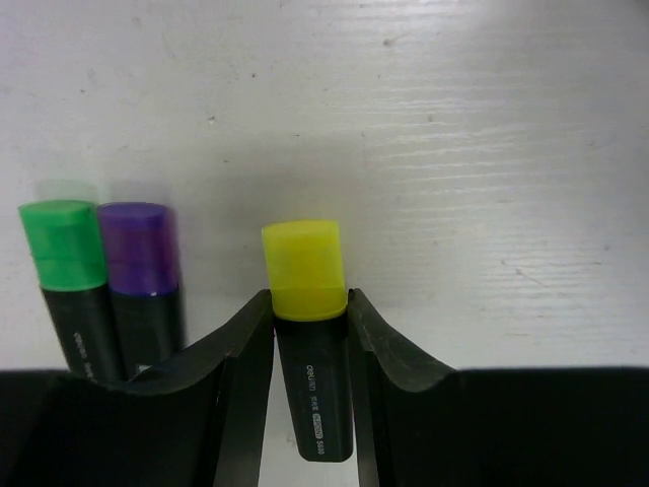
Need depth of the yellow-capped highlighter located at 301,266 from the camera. 0.133 m
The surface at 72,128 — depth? 0.143 m
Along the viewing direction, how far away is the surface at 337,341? 0.143 m
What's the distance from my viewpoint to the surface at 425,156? 0.136 m
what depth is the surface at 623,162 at 0.131 m
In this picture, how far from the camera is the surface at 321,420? 0.154 m
